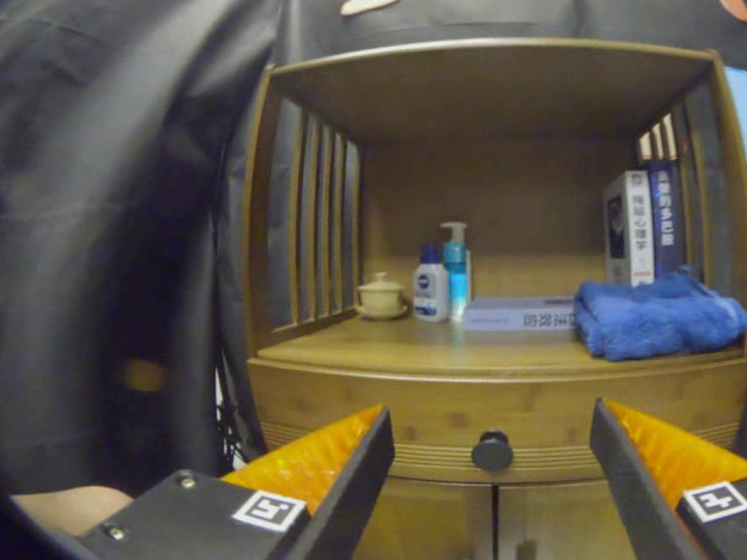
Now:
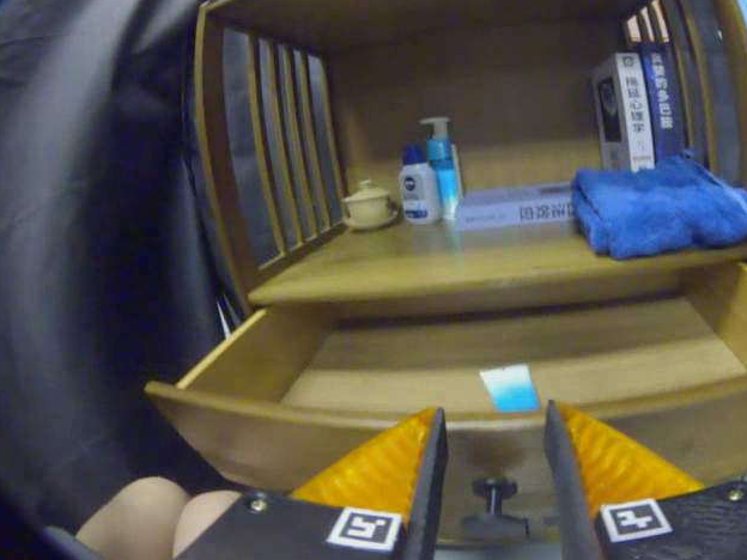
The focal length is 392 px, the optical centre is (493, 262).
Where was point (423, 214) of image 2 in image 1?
[431, 312]
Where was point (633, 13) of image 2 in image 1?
[646, 130]
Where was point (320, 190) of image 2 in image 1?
[338, 274]
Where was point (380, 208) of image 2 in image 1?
[391, 301]
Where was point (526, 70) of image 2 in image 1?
[543, 185]
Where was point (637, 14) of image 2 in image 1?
[649, 131]
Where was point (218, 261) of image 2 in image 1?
[226, 317]
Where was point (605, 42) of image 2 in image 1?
[617, 159]
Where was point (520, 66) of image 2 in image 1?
[538, 181]
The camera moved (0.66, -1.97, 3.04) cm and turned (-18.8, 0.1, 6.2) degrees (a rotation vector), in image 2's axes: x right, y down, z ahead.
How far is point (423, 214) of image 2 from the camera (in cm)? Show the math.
Match in image 1: (431, 312)
Lens distortion: too large to triangulate
Depth ≈ 59.2 cm
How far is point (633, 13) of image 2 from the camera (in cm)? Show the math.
Match in image 1: (646, 130)
Lens distortion: too large to triangulate
Depth ≈ 49.0 cm
